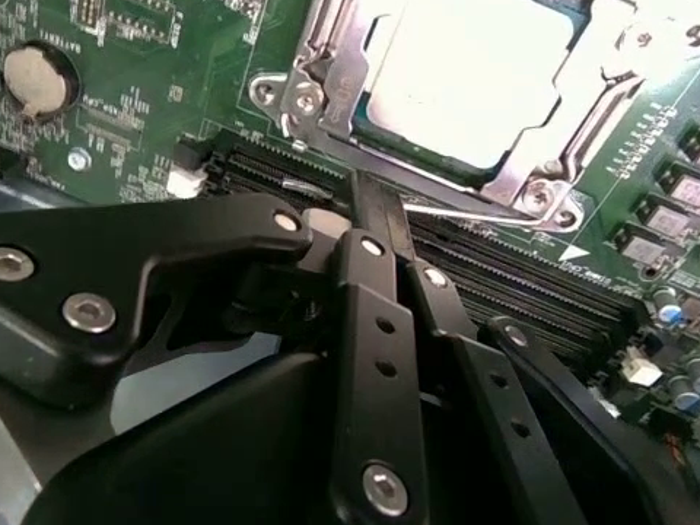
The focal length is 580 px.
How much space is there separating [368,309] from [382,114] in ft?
0.246

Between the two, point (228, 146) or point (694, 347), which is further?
point (694, 347)

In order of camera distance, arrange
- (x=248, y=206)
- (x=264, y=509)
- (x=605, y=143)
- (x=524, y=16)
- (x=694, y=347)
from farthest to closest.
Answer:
(x=694, y=347), (x=605, y=143), (x=524, y=16), (x=248, y=206), (x=264, y=509)

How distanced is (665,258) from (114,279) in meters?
0.158

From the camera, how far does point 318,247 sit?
0.121 meters

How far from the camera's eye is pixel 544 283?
0.184m

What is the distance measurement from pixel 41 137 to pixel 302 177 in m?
0.089

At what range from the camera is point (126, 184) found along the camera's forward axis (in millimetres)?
188

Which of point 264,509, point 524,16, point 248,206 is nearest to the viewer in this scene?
point 264,509

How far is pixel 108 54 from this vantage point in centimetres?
16.4

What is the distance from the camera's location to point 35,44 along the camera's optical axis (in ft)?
0.530

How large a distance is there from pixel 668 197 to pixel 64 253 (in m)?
0.152

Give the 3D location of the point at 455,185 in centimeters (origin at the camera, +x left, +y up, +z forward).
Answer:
(-3.0, 2.2, 16.5)

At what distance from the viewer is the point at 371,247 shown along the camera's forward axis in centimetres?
12.2

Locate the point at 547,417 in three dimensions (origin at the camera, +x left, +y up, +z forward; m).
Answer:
(-0.037, -0.029, 0.109)

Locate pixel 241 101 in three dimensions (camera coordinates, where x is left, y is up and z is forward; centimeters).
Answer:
(3.2, 4.7, 16.6)

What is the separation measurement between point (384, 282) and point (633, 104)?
90 mm

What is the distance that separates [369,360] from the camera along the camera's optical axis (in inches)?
3.32

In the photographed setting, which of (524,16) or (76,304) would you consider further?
(524,16)

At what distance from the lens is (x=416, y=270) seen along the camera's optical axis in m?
0.127

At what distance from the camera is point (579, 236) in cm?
17.5

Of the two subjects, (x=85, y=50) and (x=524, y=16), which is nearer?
(x=524, y=16)

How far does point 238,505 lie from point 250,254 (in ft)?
0.159
